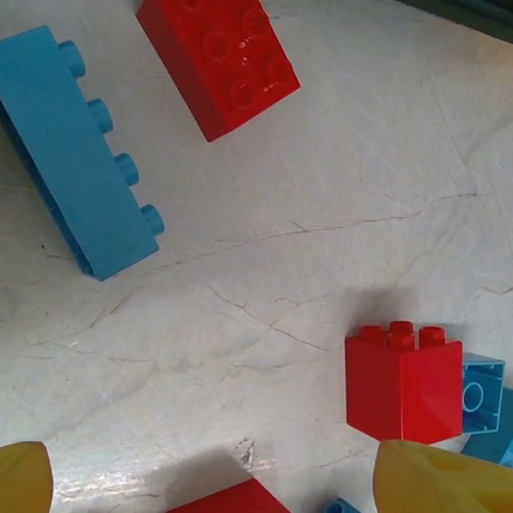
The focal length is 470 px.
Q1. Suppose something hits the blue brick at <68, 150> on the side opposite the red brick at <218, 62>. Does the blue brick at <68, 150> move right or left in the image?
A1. right

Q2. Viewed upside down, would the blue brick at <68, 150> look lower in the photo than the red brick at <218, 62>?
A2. no

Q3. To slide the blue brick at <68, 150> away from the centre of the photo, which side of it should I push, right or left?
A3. right

